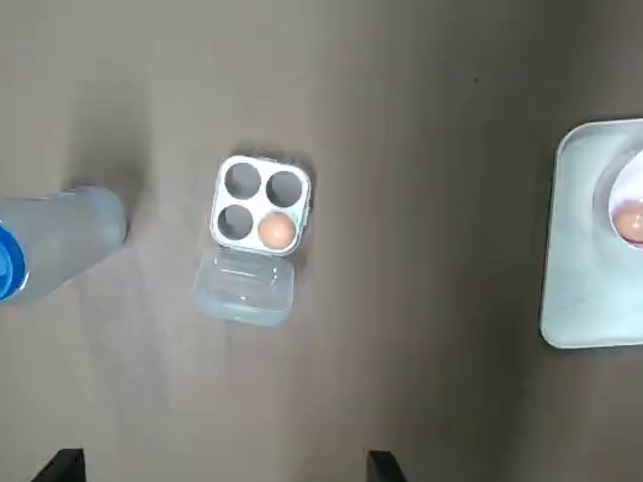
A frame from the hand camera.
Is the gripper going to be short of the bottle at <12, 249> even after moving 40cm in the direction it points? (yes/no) no
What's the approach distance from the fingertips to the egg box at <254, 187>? about 42cm
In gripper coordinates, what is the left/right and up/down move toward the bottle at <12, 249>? left: 18cm and up: 6cm
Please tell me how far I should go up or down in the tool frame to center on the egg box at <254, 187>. up: 13cm
